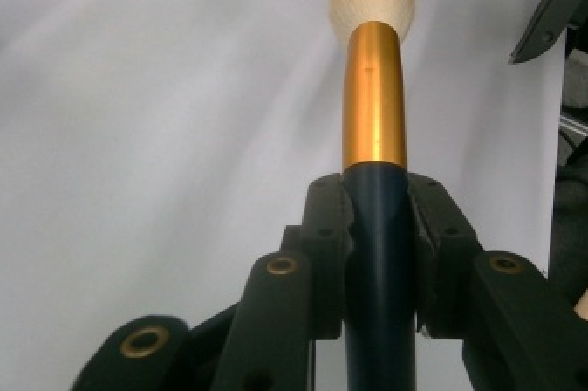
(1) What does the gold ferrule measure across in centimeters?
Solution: 1.4
